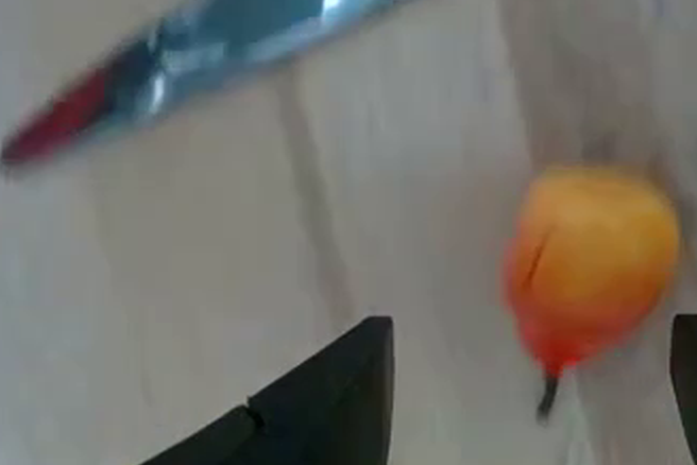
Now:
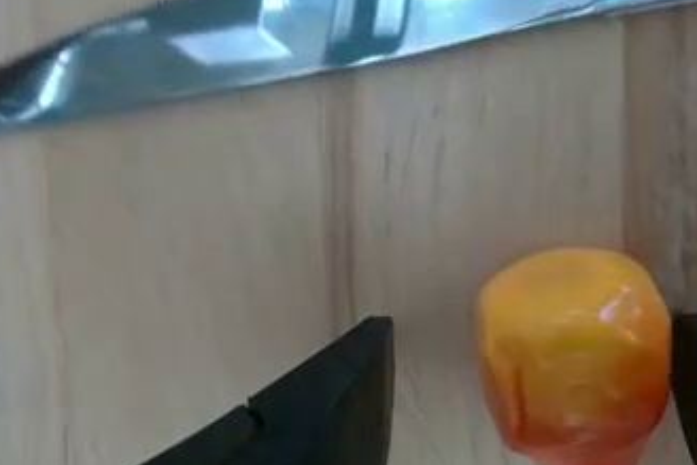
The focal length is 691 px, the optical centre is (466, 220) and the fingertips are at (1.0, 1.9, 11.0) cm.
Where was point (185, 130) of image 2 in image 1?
[187, 130]
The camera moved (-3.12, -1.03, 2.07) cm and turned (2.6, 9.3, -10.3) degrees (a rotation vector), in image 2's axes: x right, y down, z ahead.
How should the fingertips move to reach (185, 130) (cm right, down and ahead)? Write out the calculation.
Match in image 1: (187, 130)
Lens distortion: small
With the camera's turn undone = (187, 130) rotated by (-2.6, -9.3, 10.3) degrees = (69, 93)
Shift in x = 69 - 185 = -116 px
Pixels from centre = 69 - 466 = -397 px
Depth = (focal length × move right - pixels from centre × move ahead) / shift = (691 × (-3.12) - (-397) × 2.07) / (-116) = (-2155.92 - (-821.79)) / (-116) = -1334.13 / (-116) = 11.5 cm
Right of the camera = (x - centre x) × depth / focal length = (185 - 466) × 11.5 / 691 = -4.7 cm
Down from the camera = (y - centre y) × depth / focal length = (130 - 220) × 11.5 / 691 = -1.5 cm
Offset = (right, down, depth) - fingertips = (-4.7, -1.5, 11.5) - (1.0, 1.9, 11.0) = (-5.7, -3.4, 0.5) cm
Would the fingertips close on that exact spot? no
